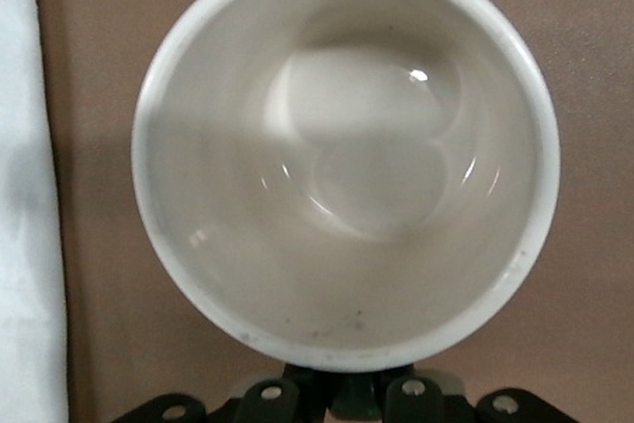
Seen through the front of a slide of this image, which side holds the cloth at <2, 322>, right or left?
left
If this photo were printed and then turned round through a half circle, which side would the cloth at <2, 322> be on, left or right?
right
